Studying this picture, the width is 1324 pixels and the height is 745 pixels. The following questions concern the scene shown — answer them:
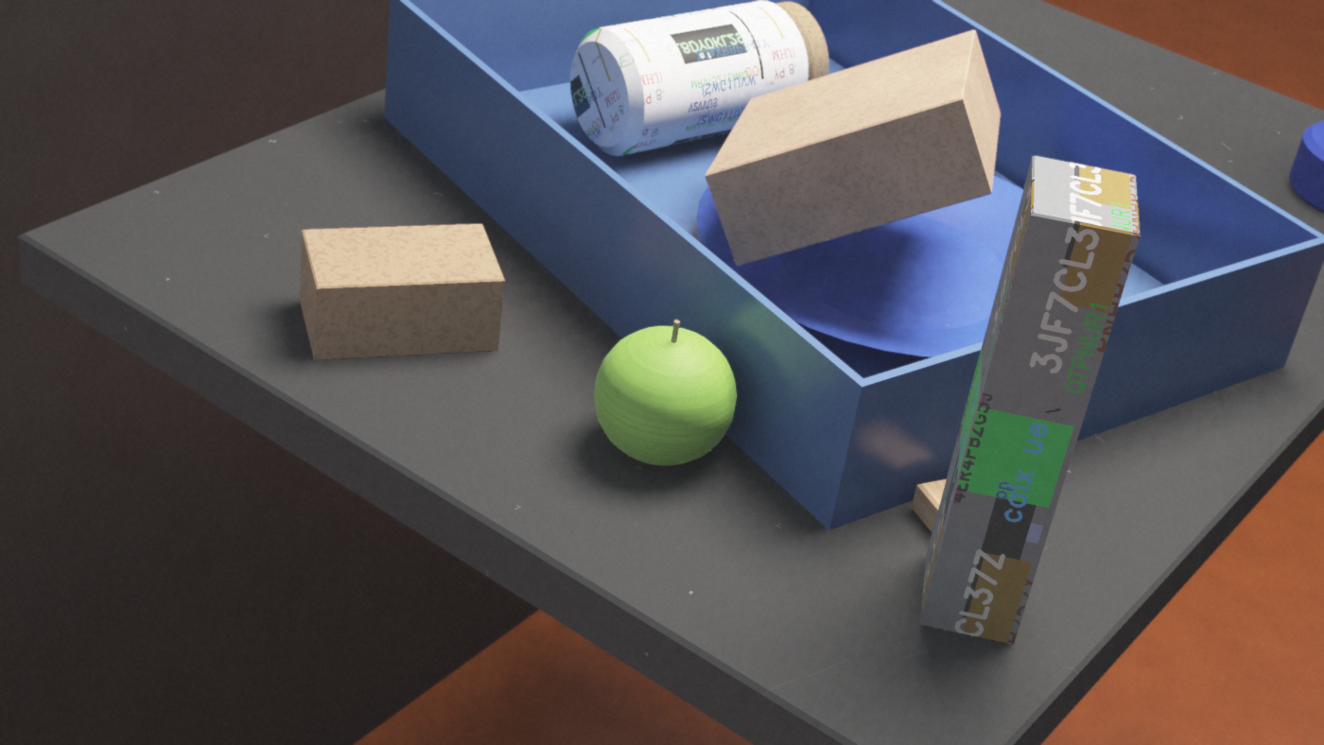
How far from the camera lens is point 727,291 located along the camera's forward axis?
2.782 ft

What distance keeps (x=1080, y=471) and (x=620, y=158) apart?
0.326 meters

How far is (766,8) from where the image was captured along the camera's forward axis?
109.3 cm

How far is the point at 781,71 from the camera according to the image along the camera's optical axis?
108.1cm

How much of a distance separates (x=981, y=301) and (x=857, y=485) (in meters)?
0.203

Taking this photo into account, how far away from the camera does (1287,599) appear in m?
2.045

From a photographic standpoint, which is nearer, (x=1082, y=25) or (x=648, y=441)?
(x=648, y=441)

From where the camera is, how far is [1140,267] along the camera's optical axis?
104.5 centimetres

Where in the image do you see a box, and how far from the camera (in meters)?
[1029,394], 0.716 meters

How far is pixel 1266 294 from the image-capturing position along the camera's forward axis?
3.072 feet

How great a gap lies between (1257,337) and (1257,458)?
0.230 feet

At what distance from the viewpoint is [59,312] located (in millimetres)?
1185

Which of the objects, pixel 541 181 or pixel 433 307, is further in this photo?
pixel 541 181

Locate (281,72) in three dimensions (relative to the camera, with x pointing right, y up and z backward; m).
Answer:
(-0.245, 0.193, -1.252)

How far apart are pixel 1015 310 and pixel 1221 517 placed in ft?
0.767

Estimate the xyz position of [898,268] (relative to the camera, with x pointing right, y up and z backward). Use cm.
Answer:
(12.2, 5.3, -100.4)

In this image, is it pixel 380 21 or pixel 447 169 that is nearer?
pixel 447 169

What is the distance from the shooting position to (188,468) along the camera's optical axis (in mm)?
1352
